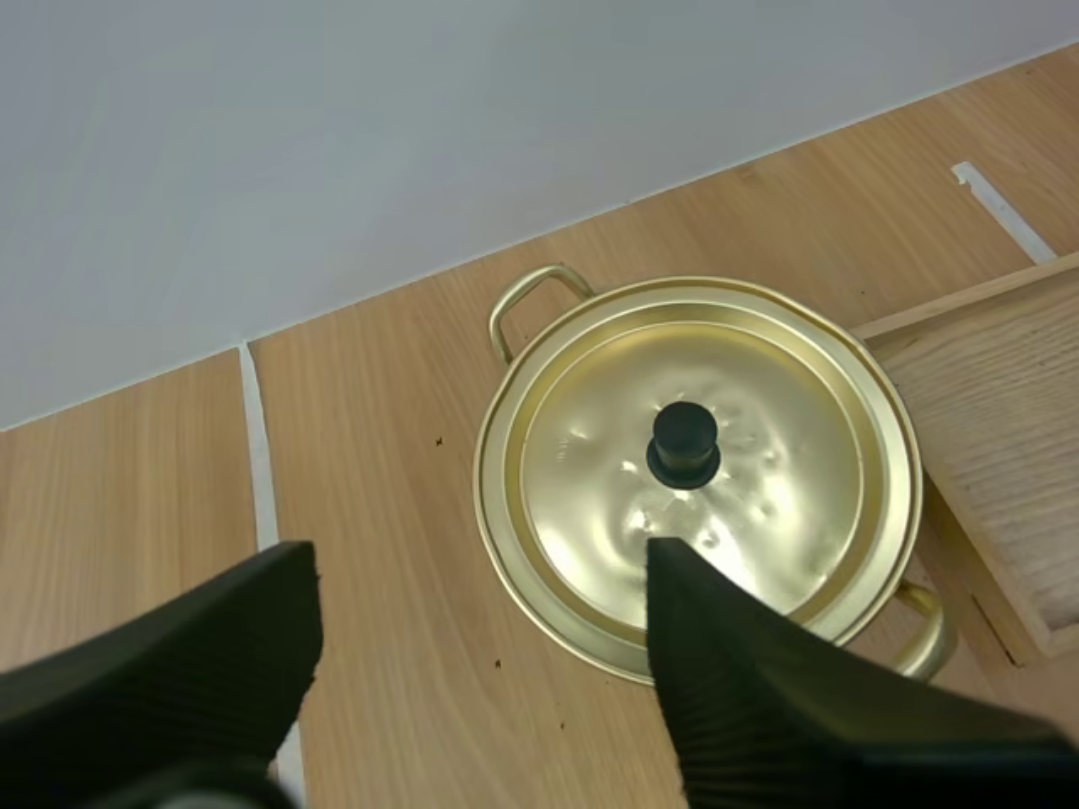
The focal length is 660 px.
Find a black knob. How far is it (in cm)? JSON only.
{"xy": [687, 445], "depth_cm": 23.1}
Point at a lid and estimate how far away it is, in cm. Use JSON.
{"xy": [757, 506], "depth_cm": 24.1}
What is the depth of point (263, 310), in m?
0.402
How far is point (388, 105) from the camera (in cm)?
31.1
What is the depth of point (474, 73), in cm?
31.1
